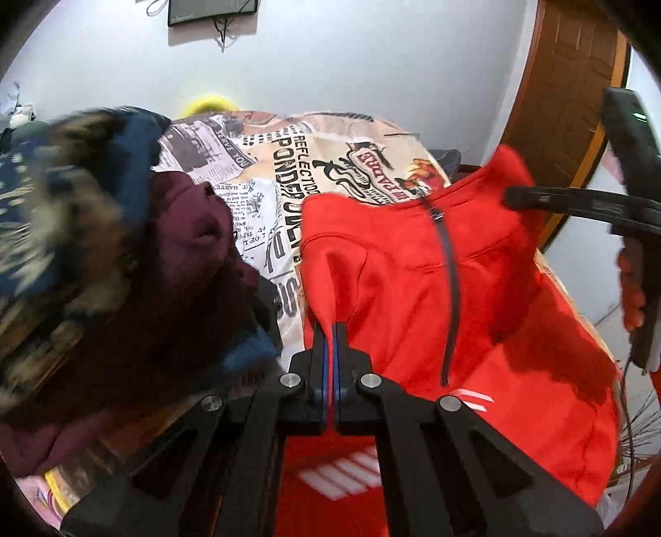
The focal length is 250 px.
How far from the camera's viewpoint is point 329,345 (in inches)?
3.98

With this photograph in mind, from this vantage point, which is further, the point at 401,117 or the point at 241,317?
the point at 401,117

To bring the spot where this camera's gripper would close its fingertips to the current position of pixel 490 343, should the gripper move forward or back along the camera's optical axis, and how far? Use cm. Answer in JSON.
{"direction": "forward", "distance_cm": 7.3}

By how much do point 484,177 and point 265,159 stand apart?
14.99 inches

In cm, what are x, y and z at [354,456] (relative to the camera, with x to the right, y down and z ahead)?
(1.6, 13.0, 13.8)

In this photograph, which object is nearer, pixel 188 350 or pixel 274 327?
pixel 188 350

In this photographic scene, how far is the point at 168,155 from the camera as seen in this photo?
1.133 ft

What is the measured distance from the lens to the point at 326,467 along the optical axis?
13.4 centimetres

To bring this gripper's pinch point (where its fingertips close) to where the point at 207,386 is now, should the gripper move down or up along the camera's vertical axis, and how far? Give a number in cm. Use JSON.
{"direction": "down", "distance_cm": 3.5}

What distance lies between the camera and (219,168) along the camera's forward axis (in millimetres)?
395

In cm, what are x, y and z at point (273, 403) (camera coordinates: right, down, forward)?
(-1.7, 4.0, 6.6)

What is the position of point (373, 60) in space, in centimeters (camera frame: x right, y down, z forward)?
(21.8, -106.3, 97.5)

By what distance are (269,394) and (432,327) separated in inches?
5.04

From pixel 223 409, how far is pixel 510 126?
2.251m

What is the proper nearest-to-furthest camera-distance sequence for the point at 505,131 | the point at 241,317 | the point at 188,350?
the point at 188,350 → the point at 241,317 → the point at 505,131

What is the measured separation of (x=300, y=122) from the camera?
484mm

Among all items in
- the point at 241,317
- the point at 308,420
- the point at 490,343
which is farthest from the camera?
the point at 490,343

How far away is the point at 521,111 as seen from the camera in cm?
123.1

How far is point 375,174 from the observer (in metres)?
0.480

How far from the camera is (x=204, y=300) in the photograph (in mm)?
114

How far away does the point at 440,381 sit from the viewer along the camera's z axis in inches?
6.75

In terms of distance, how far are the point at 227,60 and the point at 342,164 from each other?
0.893 m

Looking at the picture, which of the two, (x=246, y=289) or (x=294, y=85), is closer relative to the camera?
(x=246, y=289)

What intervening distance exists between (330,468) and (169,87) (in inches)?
51.82

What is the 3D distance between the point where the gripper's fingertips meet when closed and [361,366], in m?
0.044

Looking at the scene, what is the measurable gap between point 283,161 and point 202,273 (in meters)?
0.397

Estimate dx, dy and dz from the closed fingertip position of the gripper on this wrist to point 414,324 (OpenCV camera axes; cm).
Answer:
(5.4, 0.3, 2.6)
